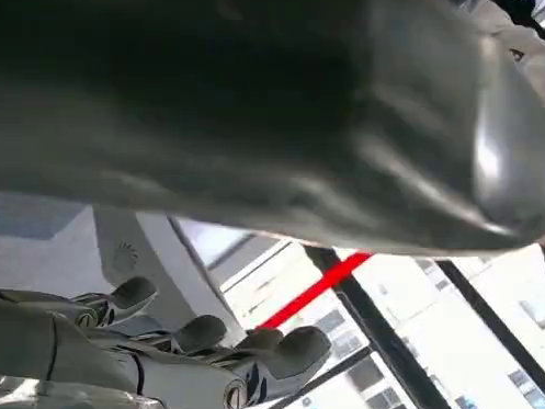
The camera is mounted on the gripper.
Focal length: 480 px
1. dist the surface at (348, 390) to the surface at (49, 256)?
About 2.49 m apart.
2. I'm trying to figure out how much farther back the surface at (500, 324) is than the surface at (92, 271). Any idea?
Depth difference is 0.91 m.
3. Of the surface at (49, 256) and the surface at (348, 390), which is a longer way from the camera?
That would be the surface at (348, 390).
